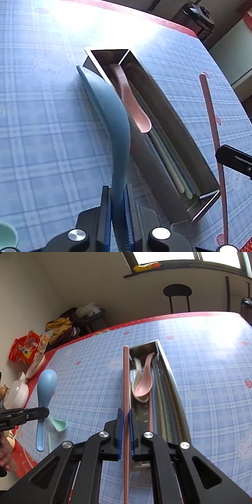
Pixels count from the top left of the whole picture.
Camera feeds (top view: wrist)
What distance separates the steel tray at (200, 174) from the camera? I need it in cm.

32.4cm

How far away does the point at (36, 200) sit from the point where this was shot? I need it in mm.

207mm

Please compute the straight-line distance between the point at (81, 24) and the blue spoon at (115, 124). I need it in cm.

37.7cm

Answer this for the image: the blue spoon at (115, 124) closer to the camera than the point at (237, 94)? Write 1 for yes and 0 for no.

1

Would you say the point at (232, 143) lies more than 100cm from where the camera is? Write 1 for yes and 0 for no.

0

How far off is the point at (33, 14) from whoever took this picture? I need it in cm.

35.3cm

